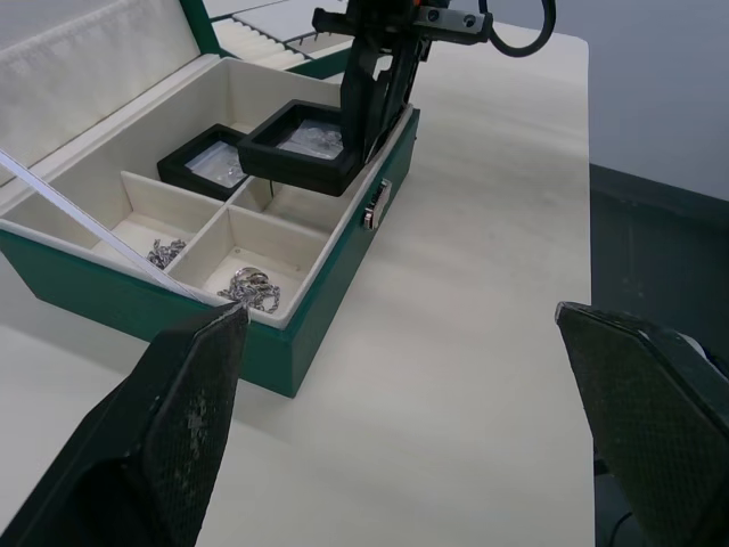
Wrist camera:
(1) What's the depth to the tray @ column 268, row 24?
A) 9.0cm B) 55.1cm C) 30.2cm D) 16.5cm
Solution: B
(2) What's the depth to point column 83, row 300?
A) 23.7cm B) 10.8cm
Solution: A
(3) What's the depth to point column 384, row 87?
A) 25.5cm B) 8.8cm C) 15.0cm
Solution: A
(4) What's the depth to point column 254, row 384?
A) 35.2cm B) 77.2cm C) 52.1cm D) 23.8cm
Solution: D
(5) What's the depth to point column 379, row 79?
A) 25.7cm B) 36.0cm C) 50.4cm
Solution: A
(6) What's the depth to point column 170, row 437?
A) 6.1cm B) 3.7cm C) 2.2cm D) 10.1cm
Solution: A
